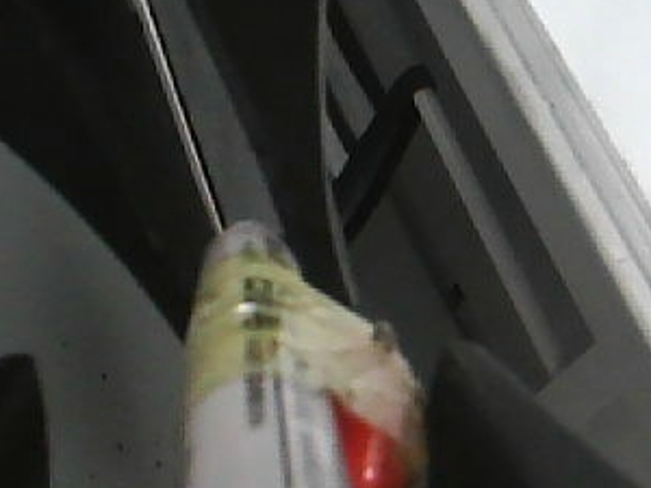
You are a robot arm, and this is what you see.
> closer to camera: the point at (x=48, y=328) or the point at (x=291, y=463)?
The point at (x=291, y=463) is in front.
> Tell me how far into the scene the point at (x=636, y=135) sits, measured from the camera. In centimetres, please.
About 31.7 centimeters.
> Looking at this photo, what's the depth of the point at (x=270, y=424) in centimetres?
Approximately 9.2 centimeters.
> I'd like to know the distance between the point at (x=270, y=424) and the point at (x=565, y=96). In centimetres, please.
Close to 25.4 centimeters.
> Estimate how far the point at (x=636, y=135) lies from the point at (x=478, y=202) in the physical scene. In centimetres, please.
That's roughly 14.7 centimeters.
